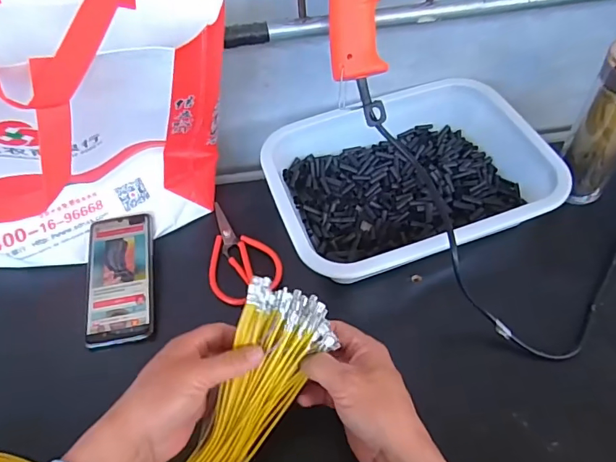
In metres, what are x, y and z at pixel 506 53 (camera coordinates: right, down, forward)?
(0.267, -0.239, 0.634)

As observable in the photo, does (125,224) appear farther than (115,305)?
Yes

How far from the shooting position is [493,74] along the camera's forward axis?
660 millimetres

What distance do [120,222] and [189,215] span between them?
86 mm

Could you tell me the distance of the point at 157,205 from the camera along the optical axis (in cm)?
63.1

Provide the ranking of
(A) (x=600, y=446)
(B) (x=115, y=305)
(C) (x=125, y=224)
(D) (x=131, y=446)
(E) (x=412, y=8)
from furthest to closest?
1. (C) (x=125, y=224)
2. (B) (x=115, y=305)
3. (E) (x=412, y=8)
4. (A) (x=600, y=446)
5. (D) (x=131, y=446)

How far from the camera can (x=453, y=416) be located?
1.611 feet

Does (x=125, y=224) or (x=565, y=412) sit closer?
(x=565, y=412)

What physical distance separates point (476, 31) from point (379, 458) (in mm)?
513

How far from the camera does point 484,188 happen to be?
1.946 ft

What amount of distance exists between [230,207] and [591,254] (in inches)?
19.16

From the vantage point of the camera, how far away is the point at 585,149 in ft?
1.823

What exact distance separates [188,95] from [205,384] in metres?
0.284

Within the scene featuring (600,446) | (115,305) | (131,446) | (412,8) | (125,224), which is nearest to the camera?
(131,446)

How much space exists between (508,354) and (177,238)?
42.1 cm

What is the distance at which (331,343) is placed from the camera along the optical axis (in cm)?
42.5

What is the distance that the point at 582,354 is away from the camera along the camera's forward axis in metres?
0.488

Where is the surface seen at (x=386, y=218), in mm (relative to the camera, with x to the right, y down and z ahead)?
(99, -15, 598)

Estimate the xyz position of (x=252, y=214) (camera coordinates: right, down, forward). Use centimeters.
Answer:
(-7.4, -2.2, 63.0)

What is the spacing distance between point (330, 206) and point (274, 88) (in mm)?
182

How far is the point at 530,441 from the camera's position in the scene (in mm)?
454

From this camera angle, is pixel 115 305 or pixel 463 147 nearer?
pixel 115 305

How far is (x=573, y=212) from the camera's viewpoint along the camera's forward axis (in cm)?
62.9
